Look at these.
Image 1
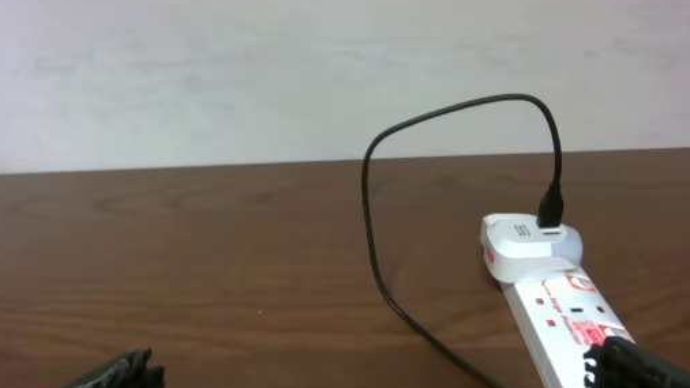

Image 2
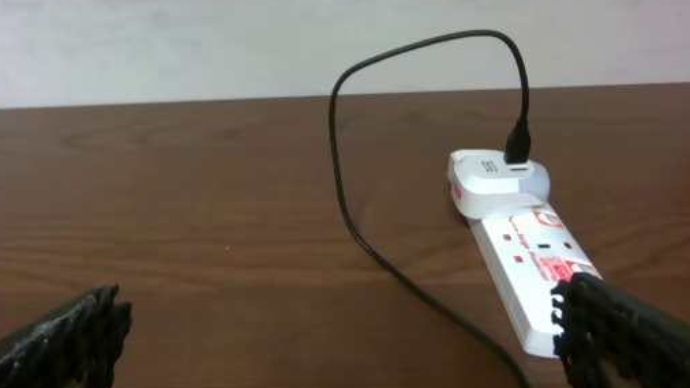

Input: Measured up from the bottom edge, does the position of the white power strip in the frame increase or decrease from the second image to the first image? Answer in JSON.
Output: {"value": "decrease"}
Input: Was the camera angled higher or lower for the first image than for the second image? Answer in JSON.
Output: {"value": "higher"}
